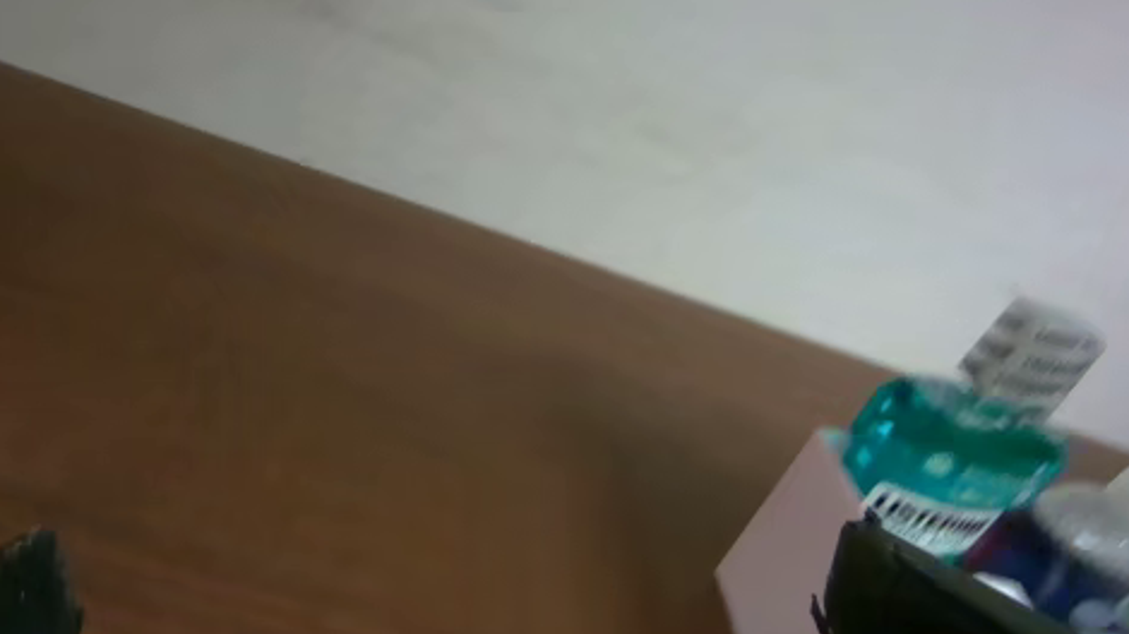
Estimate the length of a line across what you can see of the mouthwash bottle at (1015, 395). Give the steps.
Actual span ≈ 9.9 cm
Endpoints: (874, 510), (1094, 332)
Apparent span = sqrt((1094 - 874)^2 + (510 - 332)^2) = 283 px
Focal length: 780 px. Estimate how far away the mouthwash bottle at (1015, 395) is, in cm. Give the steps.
Depth = focal length * actual span / apparent span = 780 * 9.9 / 283 = 27.3 cm
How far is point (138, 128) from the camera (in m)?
0.595
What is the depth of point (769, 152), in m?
0.587
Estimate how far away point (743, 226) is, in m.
0.617
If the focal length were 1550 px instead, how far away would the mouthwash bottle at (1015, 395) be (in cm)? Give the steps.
Depth = focal length * actual span / apparent span = 1550 * 9.9 / 283 = 54.2 cm
